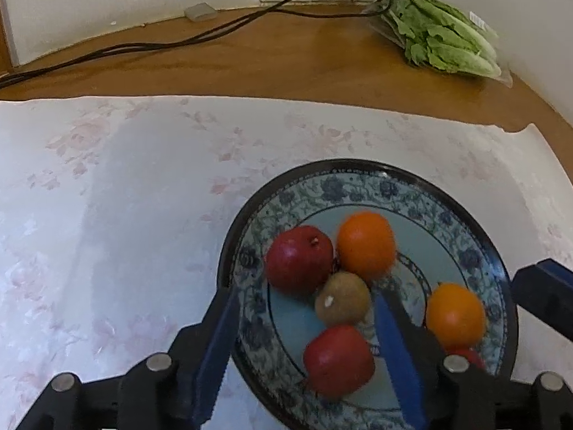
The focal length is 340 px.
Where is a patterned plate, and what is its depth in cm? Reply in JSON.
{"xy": [442, 246], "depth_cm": 21.1}
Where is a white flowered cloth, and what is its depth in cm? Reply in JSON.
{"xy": [75, 194], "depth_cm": 17.4}
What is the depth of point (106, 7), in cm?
28.1
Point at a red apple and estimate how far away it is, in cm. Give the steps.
Pixel: (298, 263)
Opposite edges: (277, 288), (322, 232)
Size in pixels = √((322 - 277)² + (288 - 232)²) = 72 px
Physical size ≈ 3.3 cm
Depth = focal length × physical size / size in pixels = 340 × 3.3 / 72 = 15.6 cm
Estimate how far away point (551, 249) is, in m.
0.243
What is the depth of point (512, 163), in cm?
30.6
